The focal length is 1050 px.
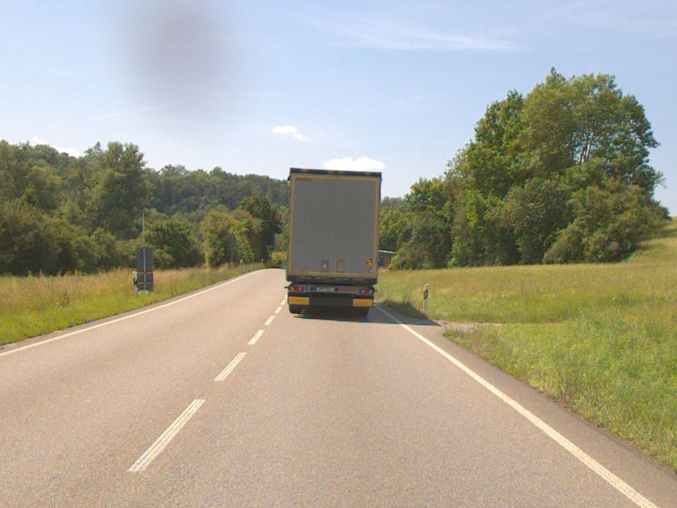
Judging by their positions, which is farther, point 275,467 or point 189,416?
point 189,416

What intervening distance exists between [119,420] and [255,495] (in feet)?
11.5

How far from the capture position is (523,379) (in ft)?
49.5

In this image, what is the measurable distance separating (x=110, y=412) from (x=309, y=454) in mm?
2937

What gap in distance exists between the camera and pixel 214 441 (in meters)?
9.21

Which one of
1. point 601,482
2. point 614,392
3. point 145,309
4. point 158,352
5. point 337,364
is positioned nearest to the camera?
point 601,482

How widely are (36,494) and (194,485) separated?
1.05 meters

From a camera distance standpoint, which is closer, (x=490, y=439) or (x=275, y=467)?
(x=275, y=467)

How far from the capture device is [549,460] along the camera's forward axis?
846 cm

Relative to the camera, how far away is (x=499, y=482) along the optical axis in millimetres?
7554

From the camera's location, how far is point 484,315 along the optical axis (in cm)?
3191

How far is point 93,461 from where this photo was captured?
814 cm

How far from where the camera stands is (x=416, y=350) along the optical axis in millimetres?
19513

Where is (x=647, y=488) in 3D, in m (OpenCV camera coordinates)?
(2.22, 1.60, 7.50)

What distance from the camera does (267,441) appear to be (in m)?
9.24

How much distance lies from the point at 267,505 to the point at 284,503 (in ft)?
0.62

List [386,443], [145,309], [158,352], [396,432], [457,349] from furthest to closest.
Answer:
1. [145,309]
2. [457,349]
3. [158,352]
4. [396,432]
5. [386,443]

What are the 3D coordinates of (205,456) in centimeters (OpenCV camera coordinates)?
(-105, 154, 843)

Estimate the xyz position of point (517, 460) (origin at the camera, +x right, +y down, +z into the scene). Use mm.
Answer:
(1448, 1593, 8490)

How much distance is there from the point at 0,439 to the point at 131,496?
2629 millimetres

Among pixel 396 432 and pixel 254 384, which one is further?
pixel 254 384

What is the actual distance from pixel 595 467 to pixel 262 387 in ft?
18.6

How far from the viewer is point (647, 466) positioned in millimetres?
8298
